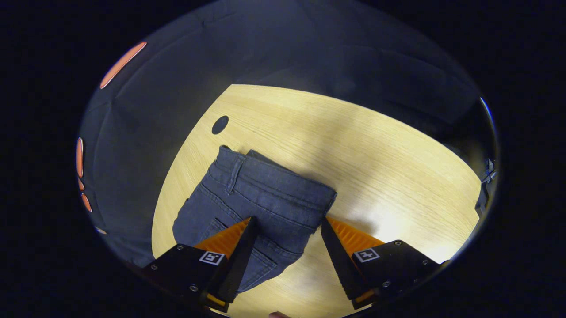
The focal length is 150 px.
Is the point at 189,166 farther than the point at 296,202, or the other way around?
the point at 189,166

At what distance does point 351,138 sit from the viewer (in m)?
0.18

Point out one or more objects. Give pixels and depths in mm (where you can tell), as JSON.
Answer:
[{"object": "dark grey denim jeans", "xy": [256, 203]}, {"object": "desk", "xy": [353, 145], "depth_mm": 175}]

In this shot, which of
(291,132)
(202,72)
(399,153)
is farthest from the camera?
(202,72)

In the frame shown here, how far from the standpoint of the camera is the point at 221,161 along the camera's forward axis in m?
0.21

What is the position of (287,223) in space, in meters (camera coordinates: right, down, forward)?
(0.004, 0.080, 0.151)

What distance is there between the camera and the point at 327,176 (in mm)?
174

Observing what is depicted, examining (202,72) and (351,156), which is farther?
(202,72)

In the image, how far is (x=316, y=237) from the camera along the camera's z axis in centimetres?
14.9

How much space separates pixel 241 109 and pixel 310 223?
30.0 centimetres

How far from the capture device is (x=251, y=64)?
355 mm

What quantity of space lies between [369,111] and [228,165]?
24.3cm

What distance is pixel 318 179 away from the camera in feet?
0.58

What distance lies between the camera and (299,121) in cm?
22.4

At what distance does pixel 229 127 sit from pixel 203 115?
0.17 m

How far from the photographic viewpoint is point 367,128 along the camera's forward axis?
175 mm

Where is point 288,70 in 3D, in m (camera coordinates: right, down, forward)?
(0.017, -0.400, 0.435)

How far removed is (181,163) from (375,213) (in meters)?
0.45
